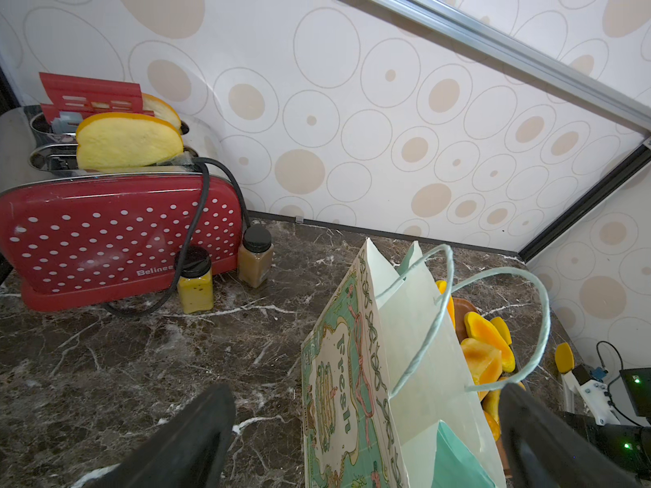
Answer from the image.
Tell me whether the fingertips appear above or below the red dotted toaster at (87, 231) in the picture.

In the picture, the fingertips are below the red dotted toaster at (87, 231).

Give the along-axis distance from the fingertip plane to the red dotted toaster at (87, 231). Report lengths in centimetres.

21.9 cm in the pointing direction.

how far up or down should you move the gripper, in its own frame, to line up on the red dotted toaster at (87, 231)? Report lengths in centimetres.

You'd move 3.9 cm down.

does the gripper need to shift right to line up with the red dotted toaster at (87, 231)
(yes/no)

No

